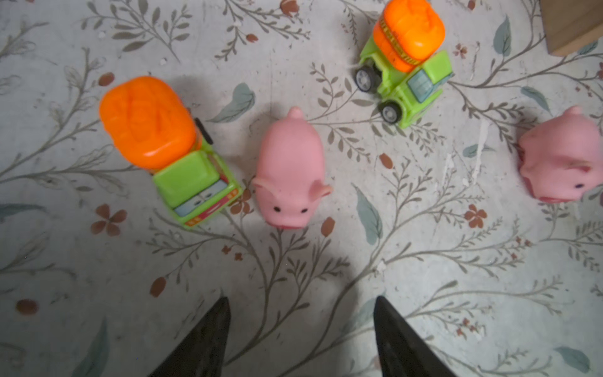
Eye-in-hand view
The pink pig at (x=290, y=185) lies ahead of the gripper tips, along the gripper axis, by 16mm.
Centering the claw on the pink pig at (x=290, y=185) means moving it 4mm left and 50mm up.
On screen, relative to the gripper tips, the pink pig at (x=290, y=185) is higher.
